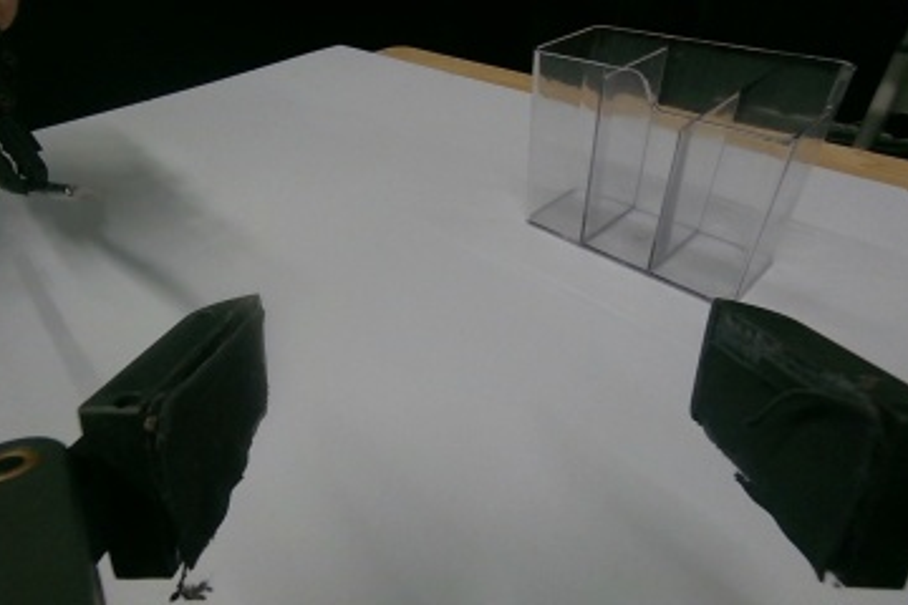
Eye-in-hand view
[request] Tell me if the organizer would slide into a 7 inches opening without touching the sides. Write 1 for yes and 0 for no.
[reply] 1
